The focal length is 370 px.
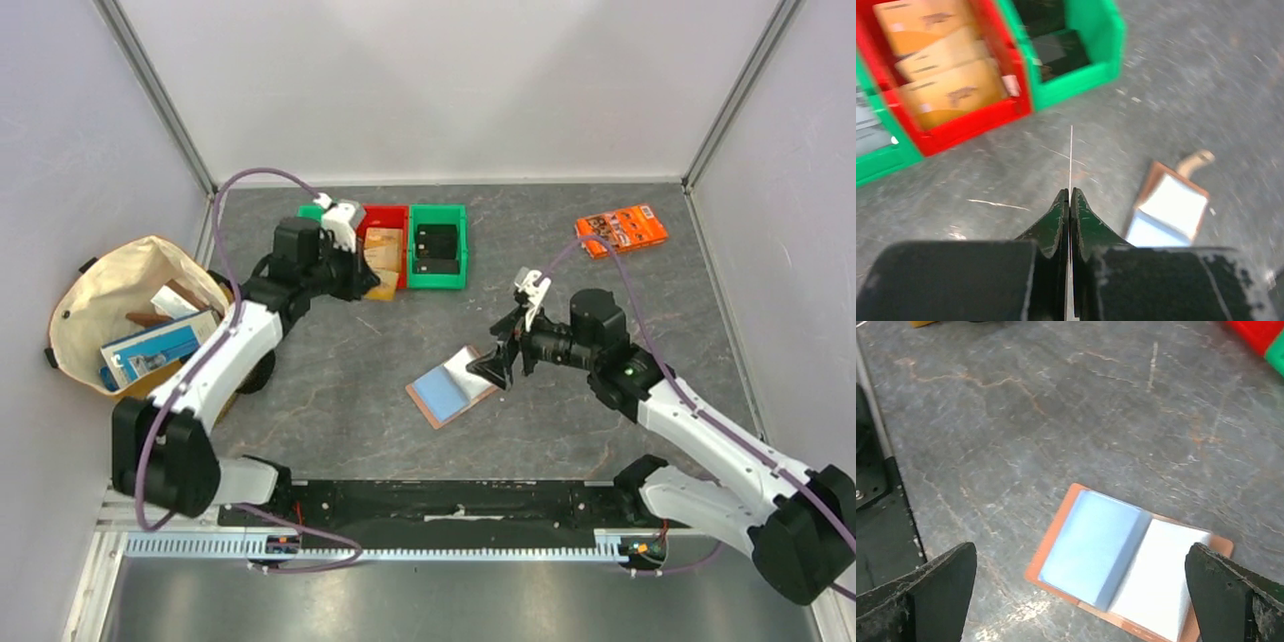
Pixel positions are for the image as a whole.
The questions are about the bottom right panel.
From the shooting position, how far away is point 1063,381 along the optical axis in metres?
0.438

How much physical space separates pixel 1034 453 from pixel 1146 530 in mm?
152

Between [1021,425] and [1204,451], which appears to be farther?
[1021,425]

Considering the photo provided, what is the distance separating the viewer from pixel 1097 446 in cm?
38.7

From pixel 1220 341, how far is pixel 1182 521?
0.208 m

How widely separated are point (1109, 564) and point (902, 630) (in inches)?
9.69

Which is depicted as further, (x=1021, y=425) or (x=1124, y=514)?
(x=1021, y=425)

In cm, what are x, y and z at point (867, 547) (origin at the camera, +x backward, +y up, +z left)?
(-41.1, -7.3, 22.4)

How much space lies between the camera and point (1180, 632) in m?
0.279

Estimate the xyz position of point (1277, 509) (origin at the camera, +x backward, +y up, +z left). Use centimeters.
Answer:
(-30.9, -2.4, -17.9)

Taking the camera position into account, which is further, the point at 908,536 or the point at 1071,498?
the point at 908,536

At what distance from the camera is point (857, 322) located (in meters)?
0.615

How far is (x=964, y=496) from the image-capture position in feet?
1.340

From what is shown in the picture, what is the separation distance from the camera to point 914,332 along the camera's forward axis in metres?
0.558

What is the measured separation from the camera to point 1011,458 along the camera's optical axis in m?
0.412

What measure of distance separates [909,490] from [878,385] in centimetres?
19.0

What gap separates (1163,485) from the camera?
13.69 inches
